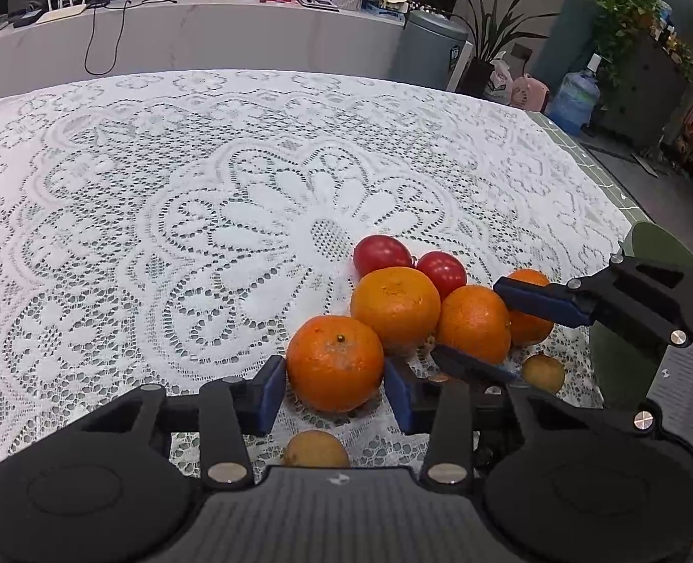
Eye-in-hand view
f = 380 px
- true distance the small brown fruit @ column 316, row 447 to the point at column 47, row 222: 8.7 inches
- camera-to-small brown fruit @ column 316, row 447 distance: 5.4 inches
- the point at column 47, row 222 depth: 7.4 inches
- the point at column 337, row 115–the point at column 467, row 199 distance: 6.2 inches
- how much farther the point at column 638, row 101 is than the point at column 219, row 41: 32.6 inches
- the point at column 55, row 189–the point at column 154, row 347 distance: 6.3 inches
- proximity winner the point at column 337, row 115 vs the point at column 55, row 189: the point at column 55, row 189
